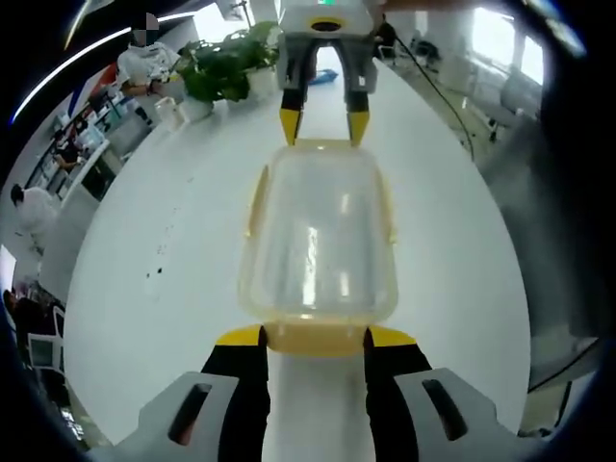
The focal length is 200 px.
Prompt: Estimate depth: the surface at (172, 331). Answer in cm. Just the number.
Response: 21.7

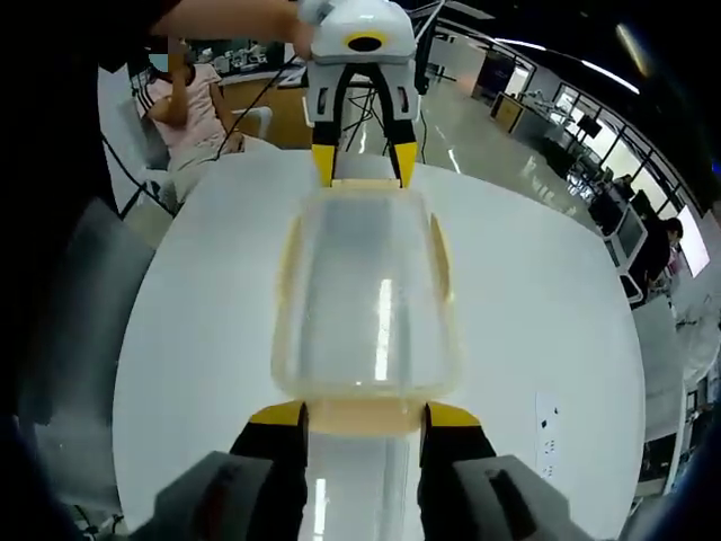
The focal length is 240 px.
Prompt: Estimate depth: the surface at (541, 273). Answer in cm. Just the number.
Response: 34.4

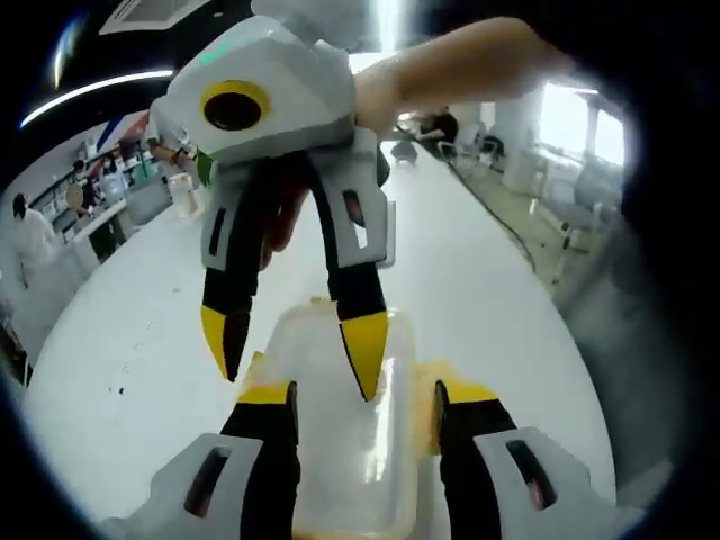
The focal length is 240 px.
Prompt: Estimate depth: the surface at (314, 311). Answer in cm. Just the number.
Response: 28.3

